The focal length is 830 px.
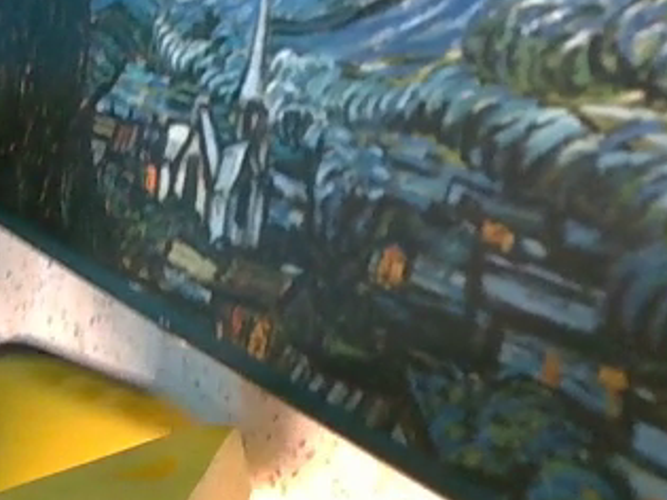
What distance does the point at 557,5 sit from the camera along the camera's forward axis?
2.02 inches

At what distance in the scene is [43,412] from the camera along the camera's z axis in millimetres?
187

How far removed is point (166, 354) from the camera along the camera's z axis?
0.752 ft

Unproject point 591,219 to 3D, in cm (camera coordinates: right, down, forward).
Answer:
(1.6, -0.2, 5.0)

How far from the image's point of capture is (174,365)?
226mm

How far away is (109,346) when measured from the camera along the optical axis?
0.25 m

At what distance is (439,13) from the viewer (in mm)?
59

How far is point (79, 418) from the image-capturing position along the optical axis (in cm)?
18.5

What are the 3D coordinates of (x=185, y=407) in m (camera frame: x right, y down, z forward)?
(-0.037, 0.040, 0.222)

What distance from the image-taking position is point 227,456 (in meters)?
0.09

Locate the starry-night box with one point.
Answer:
[581, 66]
